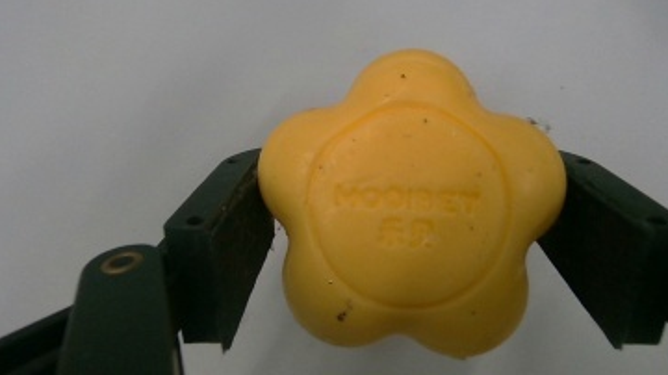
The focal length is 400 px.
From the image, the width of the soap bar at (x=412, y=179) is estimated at 5.0 cm.
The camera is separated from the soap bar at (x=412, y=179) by 6.7 cm.
